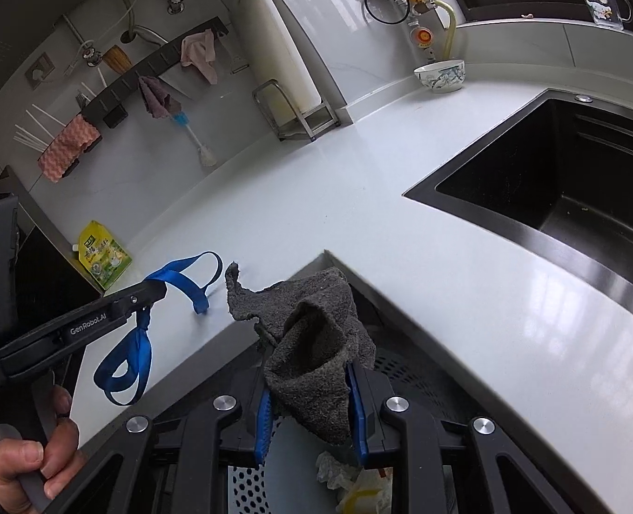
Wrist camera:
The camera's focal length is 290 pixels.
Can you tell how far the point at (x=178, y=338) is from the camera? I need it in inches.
Somewhere near 11.0 in.
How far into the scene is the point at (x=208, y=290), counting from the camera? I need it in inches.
About 12.7 in from the camera.
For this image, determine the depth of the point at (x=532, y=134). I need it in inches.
The depth is 12.0 in.
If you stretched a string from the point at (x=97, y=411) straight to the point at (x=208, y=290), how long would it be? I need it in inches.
I get 9.3 in.
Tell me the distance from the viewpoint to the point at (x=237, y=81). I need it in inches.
Estimated at 25.6 in.
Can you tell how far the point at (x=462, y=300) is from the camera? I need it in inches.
It's about 6.3 in away.
